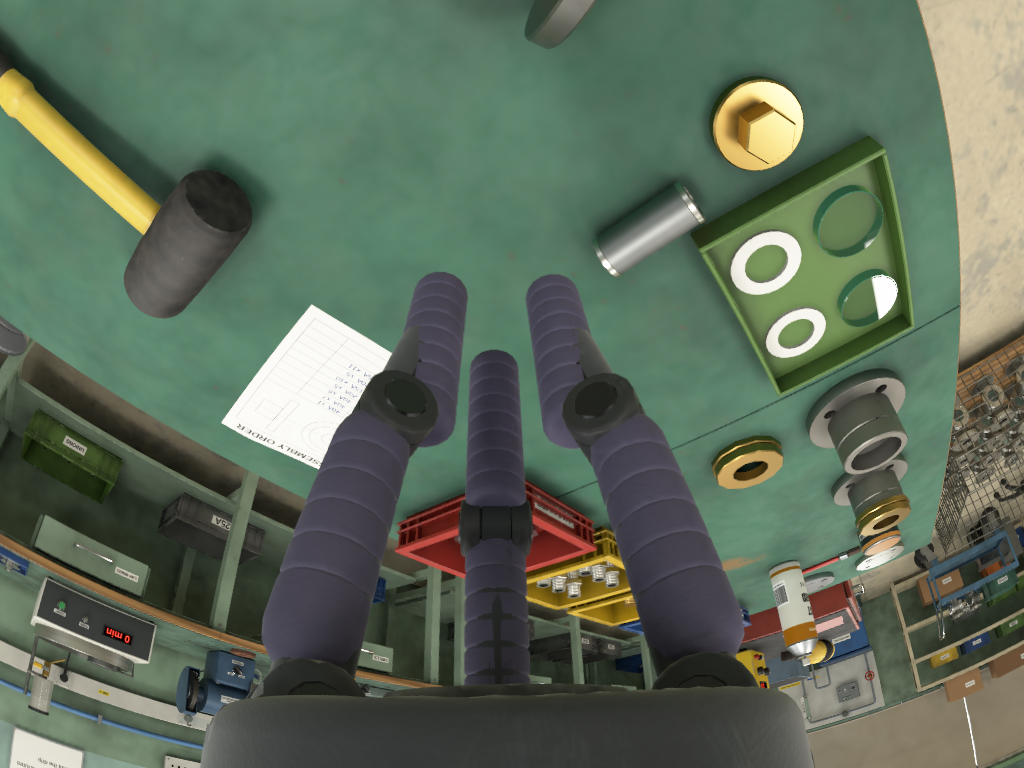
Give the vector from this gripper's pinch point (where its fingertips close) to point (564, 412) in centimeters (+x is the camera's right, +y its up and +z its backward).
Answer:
(1.3, -1.5, 3.8)

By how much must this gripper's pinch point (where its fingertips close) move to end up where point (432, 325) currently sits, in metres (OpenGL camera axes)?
(-0.013, 0.003, 0.020)

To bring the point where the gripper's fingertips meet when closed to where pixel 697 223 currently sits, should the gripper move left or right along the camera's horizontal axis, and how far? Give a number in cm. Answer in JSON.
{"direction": "right", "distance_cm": 11.7}

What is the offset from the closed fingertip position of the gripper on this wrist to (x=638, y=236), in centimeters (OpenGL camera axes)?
(8.1, 8.1, -17.2)

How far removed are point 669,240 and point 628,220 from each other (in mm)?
28

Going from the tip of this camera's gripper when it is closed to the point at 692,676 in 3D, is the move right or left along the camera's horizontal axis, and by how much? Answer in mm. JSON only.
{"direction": "right", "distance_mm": 25}

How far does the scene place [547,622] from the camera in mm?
3179

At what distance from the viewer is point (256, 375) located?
0.424 metres

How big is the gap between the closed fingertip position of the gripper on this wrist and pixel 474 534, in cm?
4.7

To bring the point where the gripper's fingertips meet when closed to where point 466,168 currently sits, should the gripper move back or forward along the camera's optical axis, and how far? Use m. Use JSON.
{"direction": "forward", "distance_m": 0.162}

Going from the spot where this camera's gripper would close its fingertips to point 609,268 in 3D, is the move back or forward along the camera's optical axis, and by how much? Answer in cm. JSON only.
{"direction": "forward", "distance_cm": 18.7}

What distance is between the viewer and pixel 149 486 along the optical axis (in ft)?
5.779

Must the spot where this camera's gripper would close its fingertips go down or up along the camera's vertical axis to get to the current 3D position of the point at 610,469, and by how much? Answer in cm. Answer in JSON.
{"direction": "down", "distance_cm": 2.3}

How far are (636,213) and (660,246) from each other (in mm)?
25

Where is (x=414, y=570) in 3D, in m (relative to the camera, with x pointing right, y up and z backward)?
(-0.587, -1.124, -2.942)

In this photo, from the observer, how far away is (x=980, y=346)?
5.133 feet

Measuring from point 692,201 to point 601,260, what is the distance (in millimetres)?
69

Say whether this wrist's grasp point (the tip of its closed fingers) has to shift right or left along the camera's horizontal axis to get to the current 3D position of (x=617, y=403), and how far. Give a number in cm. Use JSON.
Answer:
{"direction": "right", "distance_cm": 2.2}

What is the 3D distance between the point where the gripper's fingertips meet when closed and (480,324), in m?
0.263

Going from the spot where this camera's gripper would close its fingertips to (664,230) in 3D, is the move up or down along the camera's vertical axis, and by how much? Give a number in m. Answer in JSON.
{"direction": "up", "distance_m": 0.084}
